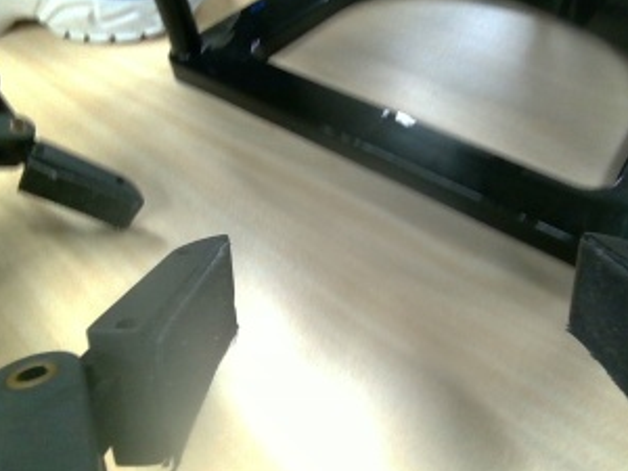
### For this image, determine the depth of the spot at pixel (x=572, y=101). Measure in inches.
About 8.1 inches.

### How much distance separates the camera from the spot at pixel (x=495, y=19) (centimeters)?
About 25.7 centimeters.

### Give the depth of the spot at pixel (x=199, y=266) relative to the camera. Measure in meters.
About 0.080 meters.

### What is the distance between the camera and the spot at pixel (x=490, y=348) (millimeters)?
About 142 millimeters.

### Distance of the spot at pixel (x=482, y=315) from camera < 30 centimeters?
Yes.

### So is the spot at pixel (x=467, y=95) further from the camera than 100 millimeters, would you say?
Yes.

